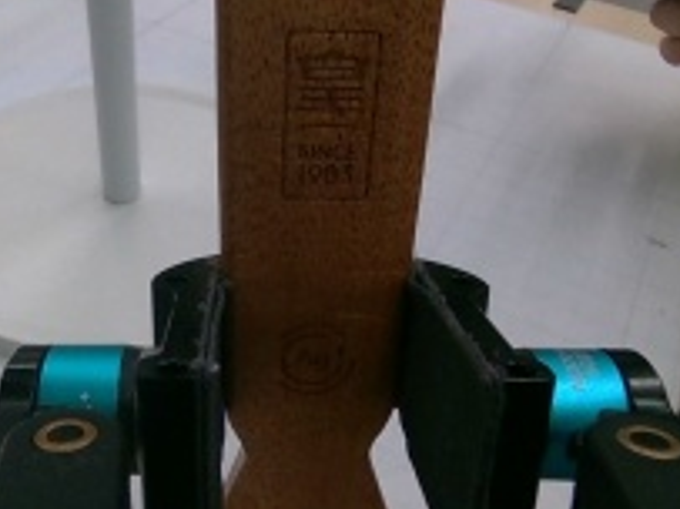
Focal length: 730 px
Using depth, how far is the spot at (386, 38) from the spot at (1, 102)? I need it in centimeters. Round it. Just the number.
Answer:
40
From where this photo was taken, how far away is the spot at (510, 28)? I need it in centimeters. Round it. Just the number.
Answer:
58
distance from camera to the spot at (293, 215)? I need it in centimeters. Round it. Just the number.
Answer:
9
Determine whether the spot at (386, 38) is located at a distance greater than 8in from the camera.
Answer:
No
